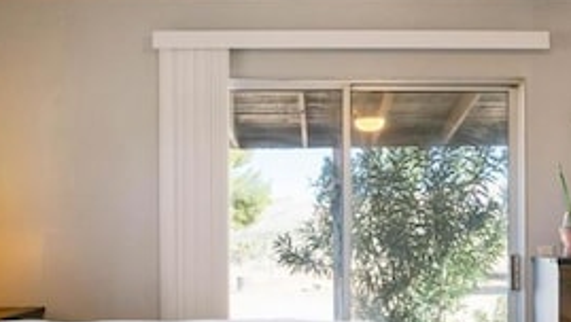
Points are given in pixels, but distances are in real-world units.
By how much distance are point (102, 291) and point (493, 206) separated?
2.12m

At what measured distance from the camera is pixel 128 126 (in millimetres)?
3516

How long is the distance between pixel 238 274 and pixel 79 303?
0.83 m

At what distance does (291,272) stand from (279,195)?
421 mm

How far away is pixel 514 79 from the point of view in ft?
10.7

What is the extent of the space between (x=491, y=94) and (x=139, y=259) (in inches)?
81.7

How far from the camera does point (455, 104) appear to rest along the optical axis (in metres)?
3.39

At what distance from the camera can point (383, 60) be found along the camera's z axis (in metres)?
3.36

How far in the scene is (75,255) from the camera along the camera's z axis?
348 centimetres

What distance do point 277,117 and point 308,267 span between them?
2.74 feet

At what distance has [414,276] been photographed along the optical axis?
3.33 metres

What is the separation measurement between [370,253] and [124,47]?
66.5 inches

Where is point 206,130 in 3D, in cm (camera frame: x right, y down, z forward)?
(-38, -15, 339)

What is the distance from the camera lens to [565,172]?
317cm

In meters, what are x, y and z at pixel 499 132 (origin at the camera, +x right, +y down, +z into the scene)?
(1.17, -0.16, 3.34)

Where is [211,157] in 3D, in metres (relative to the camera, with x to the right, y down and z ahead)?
(-0.37, -0.01, 3.38)

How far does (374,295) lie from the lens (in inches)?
131

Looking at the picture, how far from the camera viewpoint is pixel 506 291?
3.24m
